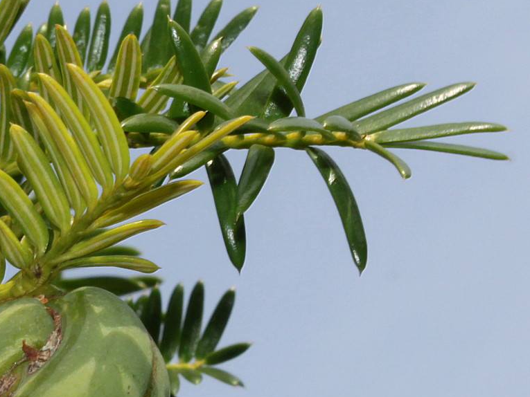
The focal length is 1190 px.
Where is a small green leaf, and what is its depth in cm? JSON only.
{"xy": [433, 132], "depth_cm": 14.3}
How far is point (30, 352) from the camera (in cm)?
12.7
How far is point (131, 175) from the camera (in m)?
0.128
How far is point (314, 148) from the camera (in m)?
0.148
